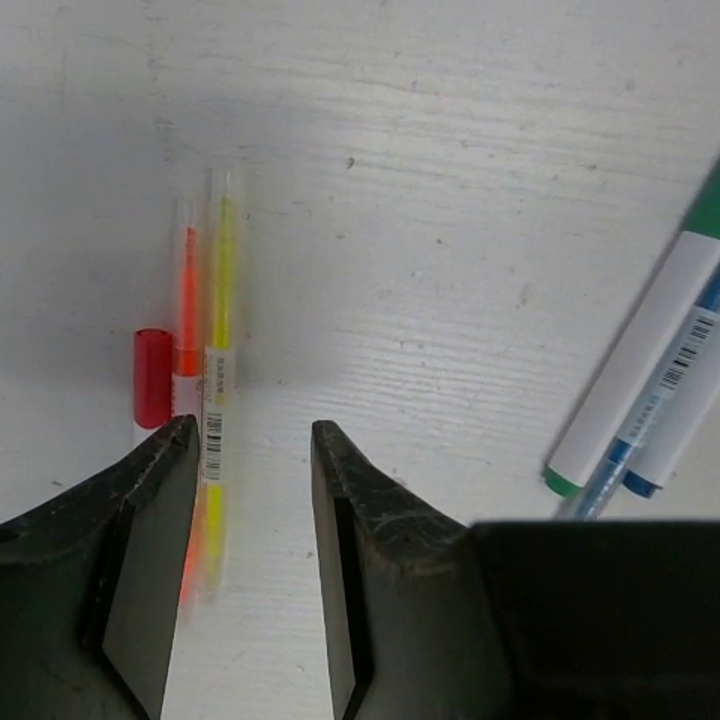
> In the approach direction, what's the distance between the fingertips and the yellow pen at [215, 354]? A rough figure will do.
4 centimeters
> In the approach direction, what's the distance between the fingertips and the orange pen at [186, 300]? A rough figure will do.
5 centimeters
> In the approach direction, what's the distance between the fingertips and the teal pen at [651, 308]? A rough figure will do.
5 centimeters
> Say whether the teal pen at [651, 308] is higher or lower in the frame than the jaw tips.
Higher
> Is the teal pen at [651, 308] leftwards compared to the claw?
No
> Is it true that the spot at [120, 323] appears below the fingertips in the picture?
No
